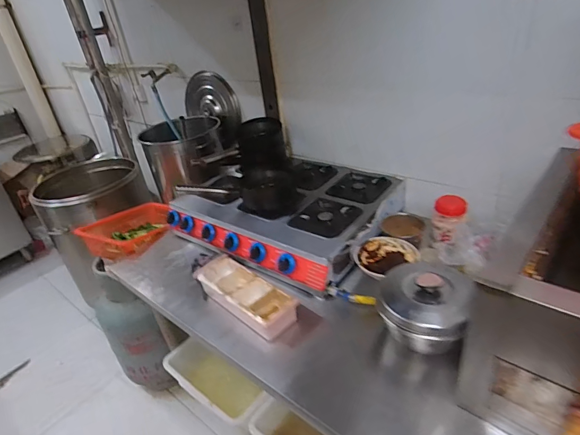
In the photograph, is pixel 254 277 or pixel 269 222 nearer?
pixel 254 277

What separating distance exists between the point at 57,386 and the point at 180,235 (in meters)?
1.156

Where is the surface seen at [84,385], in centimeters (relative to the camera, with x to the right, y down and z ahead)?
(-99.2, 81.1, 181.0)

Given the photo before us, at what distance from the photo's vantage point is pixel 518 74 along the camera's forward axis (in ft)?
3.100

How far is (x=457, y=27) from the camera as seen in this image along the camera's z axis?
41.22 inches

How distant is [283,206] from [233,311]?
40.1 centimetres

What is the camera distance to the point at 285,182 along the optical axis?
1244 millimetres

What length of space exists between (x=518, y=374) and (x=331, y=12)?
1.170m

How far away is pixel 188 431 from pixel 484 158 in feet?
5.110

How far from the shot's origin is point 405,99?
1304 millimetres

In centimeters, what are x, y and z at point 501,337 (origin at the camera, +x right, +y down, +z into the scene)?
(33.8, 19.2, 60.0)

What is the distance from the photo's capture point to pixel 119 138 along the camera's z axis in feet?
7.400

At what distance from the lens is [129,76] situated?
6.706ft

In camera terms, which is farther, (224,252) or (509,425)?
(224,252)

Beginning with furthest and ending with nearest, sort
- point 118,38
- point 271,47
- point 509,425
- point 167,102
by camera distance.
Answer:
point 118,38 > point 167,102 > point 271,47 > point 509,425

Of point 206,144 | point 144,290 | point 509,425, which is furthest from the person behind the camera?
point 206,144

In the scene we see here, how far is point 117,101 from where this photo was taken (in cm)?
214.1

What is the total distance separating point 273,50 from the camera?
1.398 meters

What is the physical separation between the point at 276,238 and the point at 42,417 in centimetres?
148.4

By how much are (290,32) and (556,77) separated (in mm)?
859

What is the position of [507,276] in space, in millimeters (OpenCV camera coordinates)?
(330, 90, 571)

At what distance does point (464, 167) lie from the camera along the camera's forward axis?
124.2 centimetres

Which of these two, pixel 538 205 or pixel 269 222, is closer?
pixel 538 205
